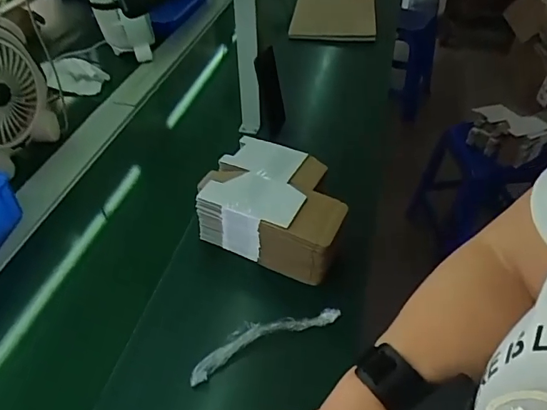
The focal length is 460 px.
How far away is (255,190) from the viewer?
2.288 ft

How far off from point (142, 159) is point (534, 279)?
1.31 metres

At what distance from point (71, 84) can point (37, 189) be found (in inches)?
11.30

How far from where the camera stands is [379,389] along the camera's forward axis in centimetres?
33.9

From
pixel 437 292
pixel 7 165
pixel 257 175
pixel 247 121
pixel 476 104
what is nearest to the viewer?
pixel 437 292

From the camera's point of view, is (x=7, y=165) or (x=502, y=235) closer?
(x=502, y=235)

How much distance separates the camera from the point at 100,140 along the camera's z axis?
119.7 cm

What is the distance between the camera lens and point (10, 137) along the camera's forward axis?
91.7 cm

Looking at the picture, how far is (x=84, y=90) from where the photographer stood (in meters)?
1.19

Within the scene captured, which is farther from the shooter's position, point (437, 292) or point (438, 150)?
point (438, 150)

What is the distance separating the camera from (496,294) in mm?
346

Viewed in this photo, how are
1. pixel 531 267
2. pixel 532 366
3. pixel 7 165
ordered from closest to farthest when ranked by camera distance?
1. pixel 532 366
2. pixel 531 267
3. pixel 7 165

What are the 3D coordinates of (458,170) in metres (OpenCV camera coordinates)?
(0.676, -0.124, 1.667)

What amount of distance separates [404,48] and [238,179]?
179.9cm

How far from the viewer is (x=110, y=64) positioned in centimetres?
127.6

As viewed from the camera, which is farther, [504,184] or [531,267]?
[504,184]

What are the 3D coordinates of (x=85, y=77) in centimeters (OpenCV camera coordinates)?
(-47.9, -32.4, 116.1)

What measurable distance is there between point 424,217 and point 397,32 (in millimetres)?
834

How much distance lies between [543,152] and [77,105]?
1.30m

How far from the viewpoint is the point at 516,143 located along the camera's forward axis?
51.27 inches

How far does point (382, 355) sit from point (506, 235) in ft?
0.44

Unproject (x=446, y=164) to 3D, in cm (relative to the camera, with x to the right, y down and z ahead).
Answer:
(62.3, -14.7, 164.2)

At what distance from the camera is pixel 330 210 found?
25.64 inches
